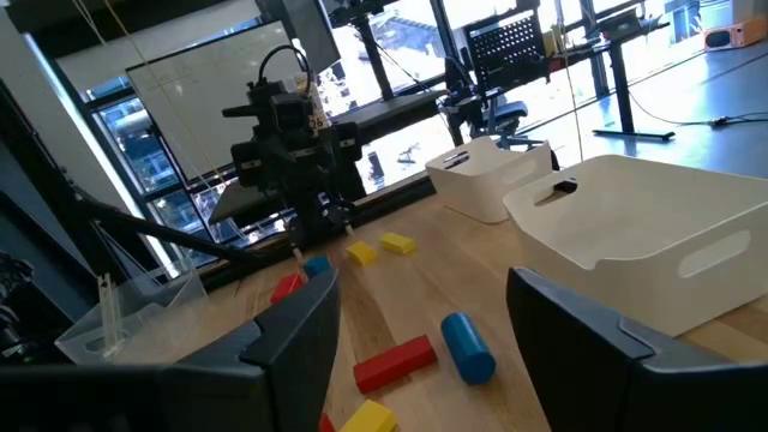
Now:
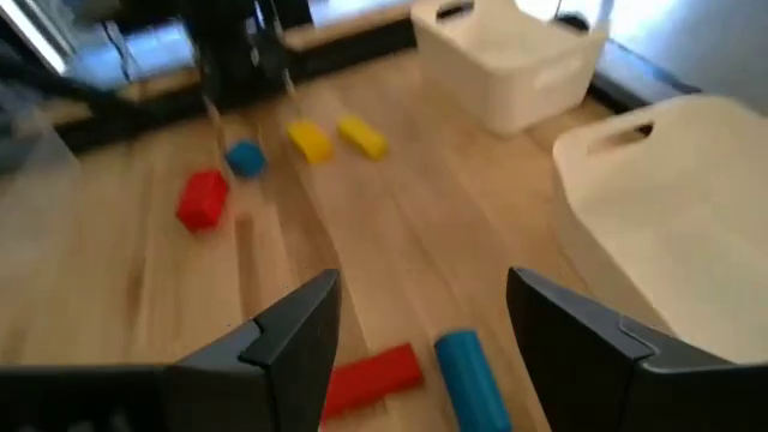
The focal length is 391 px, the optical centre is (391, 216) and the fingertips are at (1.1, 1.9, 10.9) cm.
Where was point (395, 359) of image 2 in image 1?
[414, 344]
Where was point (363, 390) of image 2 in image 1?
[391, 365]
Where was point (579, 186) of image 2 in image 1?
[540, 231]
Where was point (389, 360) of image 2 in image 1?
[410, 345]
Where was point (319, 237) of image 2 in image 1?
[367, 301]
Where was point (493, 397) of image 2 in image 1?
[477, 339]
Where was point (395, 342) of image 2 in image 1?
[415, 336]
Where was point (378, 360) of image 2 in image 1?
[402, 346]
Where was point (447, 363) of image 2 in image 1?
[447, 332]
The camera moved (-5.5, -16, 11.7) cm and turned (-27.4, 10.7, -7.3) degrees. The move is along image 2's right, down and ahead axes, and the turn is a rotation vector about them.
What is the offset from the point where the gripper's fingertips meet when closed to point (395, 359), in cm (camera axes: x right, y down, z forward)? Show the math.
In image 1: (414, 344)
Lens distortion: small
Corrected for the turn = (414, 344) rotated by (27.4, -10.7, 7.3) degrees = (336, 149)
Shift in y = 149 - 359 = -210 px
Pixels from centre = 149 - 216 = -67 px
Depth = (focal length * move down - pixels from centre * move ahead) / shift = (391 * (-16) - (-67) * 11.7) / (-210) = (-6256 - (-783.9)) / (-210) = -5472.1 / (-210) = 26.1 cm
Right of the camera = (x - centre x) * depth / focal length = (395 - 391) * 26.1 / 391 = 0.3 cm
Down from the camera = (y - centre y) * depth / focal length = (359 - 216) * 26.1 / 391 = 9.5 cm
Offset = (right, down, depth) - fingertips = (0.3, 9.5, 26.1) - (1.1, 1.9, 10.9) = (-0.8, 7.6, 15.2) cm
Between the fingers? no
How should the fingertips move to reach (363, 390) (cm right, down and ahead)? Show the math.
In image 1: (391, 365)
Lens distortion: small
Corrected for the turn = (391, 365) rotated by (27.4, -10.7, 7.3) degrees = (312, 166)
Shift in y = 166 - 390 = -224 px
Pixels from centre = 166 - 216 = -50 px
Depth = (focal length * move down - pixels from centre * move ahead) / shift = (391 * (-16) - (-50) * 11.7) / (-224) = (-6256 - (-585)) / (-224) = -5671 / (-224) = 25.3 cm
Right of the camera = (x - centre x) * depth / focal length = (363 - 391) * 25.3 / 391 = -1.8 cm
Down from the camera = (y - centre y) * depth / focal length = (390 - 216) * 25.3 / 391 = 11.3 cm
Offset = (right, down, depth) - fingertips = (-1.8, 11.3, 25.3) - (1.1, 1.9, 10.9) = (-2.9, 9.4, 14.4) cm
Between the fingers? no
